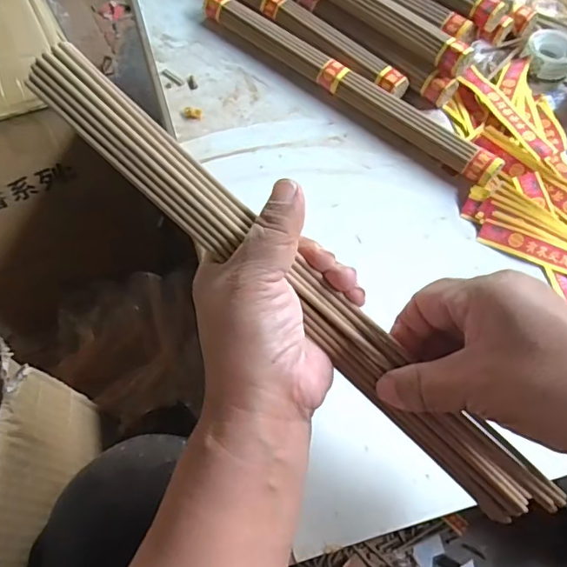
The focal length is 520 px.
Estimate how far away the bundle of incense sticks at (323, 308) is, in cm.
25.1
